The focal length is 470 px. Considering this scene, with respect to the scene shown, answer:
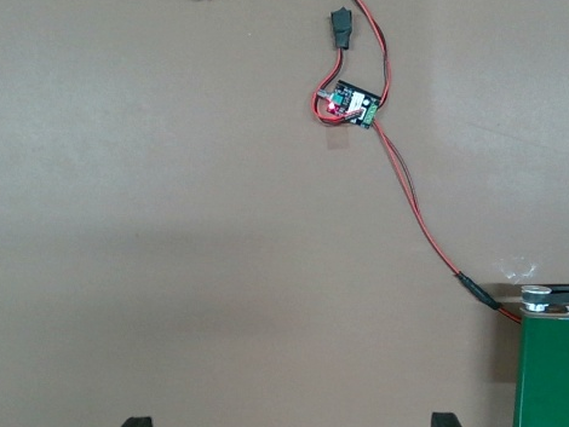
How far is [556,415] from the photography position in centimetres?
43.5

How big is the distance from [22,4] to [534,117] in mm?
557

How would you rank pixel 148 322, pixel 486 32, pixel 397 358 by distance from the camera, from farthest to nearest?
pixel 148 322 → pixel 397 358 → pixel 486 32

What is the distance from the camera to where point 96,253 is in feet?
1.829

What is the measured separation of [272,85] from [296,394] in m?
0.352

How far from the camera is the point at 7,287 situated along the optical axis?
57.6 centimetres

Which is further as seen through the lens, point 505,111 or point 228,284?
point 228,284

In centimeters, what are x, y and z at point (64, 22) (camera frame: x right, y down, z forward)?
(-23.4, -20.3, 53.6)

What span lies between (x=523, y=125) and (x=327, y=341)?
1.046 ft

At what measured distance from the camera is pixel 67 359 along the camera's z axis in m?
0.575

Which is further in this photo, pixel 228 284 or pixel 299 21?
pixel 228 284

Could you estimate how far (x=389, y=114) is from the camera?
499 mm

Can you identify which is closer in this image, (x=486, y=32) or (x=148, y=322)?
(x=486, y=32)

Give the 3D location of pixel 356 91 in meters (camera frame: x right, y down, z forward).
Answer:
(0.075, -0.126, 0.492)

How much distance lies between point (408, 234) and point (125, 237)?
320 millimetres

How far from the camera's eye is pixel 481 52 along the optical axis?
0.481 m

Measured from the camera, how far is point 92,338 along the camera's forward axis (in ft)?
1.863

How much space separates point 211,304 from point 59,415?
0.244m

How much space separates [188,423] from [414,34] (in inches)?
20.20

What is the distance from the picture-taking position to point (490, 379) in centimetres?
50.8

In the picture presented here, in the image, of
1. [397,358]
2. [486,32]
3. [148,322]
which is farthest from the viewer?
[148,322]

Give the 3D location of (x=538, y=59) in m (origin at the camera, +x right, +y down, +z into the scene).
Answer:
(0.262, -0.159, 0.473)

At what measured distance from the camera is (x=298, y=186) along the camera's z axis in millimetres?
519
